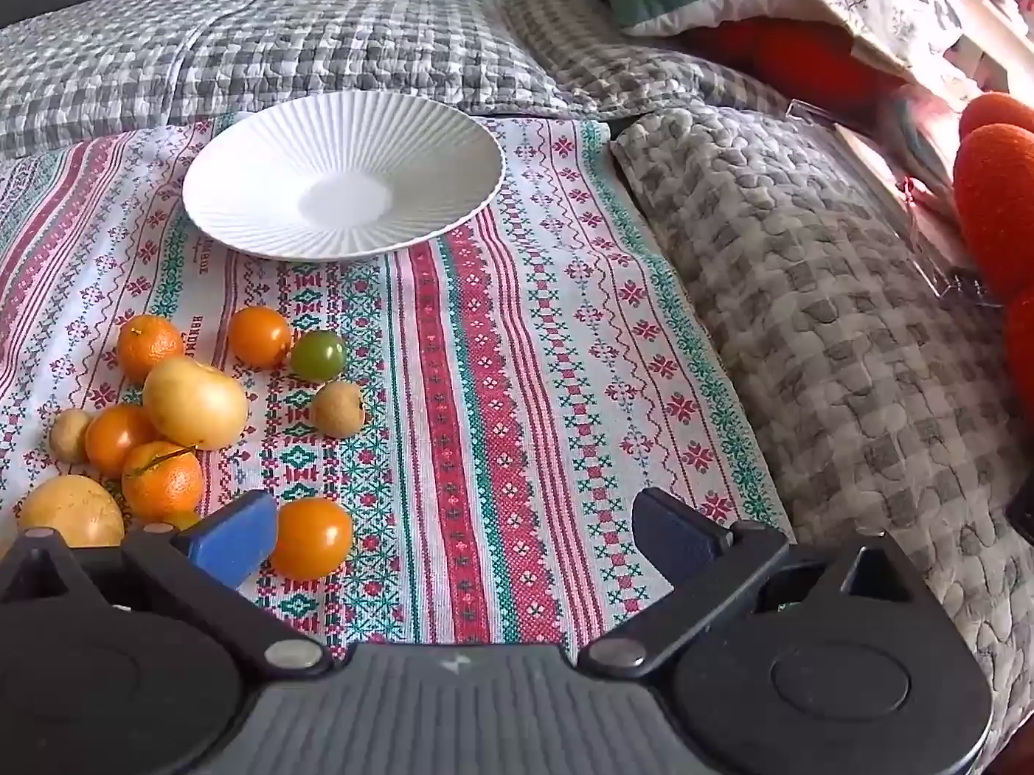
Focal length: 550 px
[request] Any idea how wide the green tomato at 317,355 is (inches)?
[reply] Best guess: 1.1 inches.
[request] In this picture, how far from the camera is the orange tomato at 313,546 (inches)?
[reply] I'd say 7.8 inches.
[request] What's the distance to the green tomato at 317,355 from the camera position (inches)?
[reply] I'd estimate 10.3 inches.
